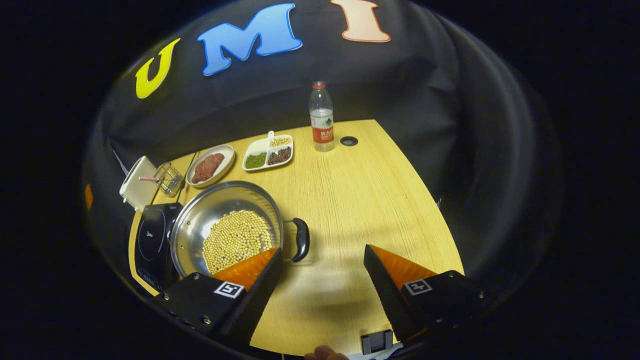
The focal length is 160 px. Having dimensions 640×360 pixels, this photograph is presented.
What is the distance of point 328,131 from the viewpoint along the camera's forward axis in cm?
41.0

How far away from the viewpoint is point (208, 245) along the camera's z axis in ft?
0.915

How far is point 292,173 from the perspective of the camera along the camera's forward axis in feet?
1.350

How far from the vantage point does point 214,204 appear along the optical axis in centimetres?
32.6

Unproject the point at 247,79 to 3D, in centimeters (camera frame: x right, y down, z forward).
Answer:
(-24.0, -38.7, 37.7)

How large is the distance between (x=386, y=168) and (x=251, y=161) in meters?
0.387

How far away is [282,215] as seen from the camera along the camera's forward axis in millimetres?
327

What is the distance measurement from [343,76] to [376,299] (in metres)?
0.657

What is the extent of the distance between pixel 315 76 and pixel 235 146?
16.39 inches

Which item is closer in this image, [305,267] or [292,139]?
[305,267]

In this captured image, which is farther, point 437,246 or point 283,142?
point 283,142

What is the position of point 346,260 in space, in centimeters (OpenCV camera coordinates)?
(4.3, 15.0, 24.7)

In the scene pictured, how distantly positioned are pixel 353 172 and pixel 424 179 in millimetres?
493

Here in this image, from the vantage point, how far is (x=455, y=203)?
0.524m

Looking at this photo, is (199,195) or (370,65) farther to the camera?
(370,65)

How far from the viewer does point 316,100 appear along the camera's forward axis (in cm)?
34.8

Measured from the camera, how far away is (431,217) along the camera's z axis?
277mm
